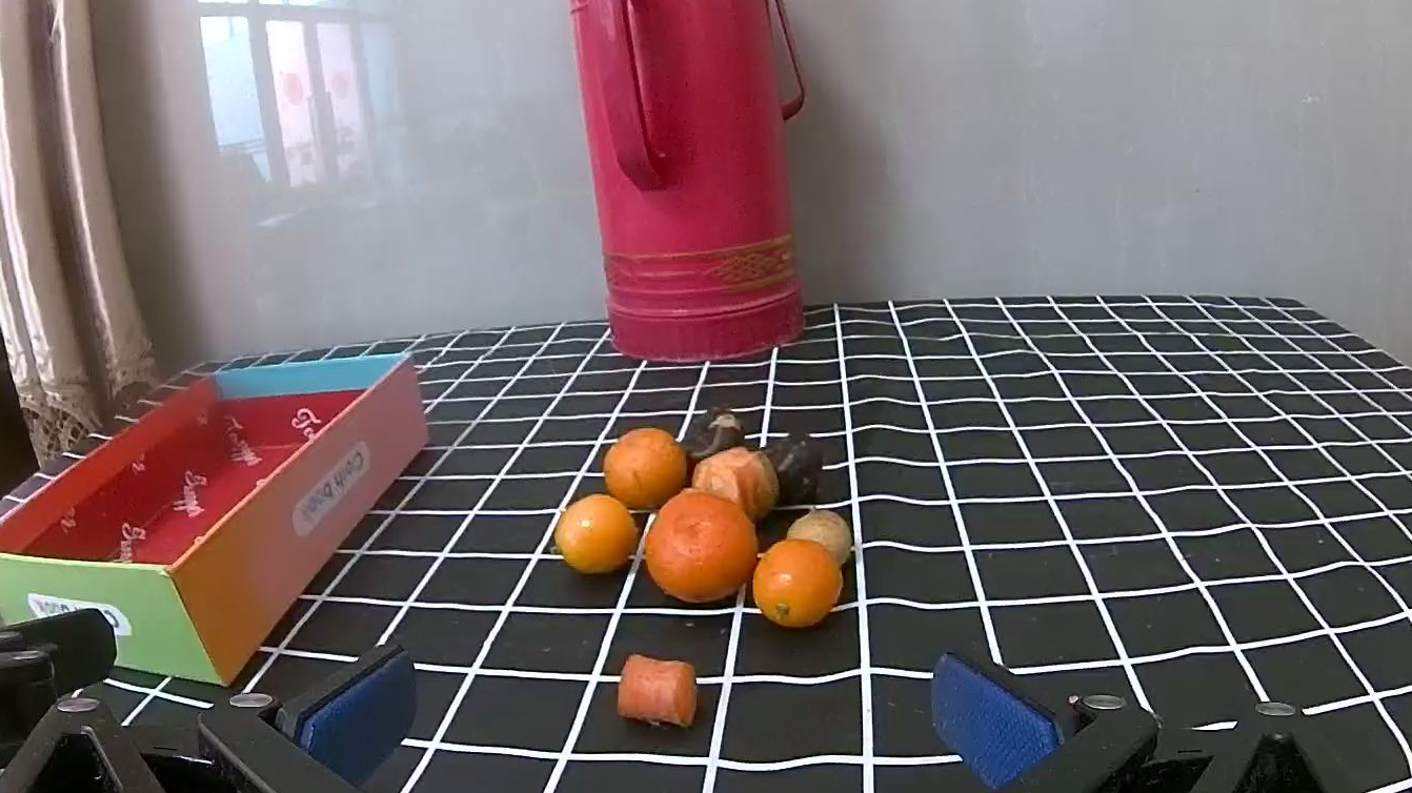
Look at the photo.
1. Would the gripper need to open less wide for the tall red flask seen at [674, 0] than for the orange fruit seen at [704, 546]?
No
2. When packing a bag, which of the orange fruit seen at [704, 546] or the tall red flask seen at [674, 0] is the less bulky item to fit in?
The orange fruit
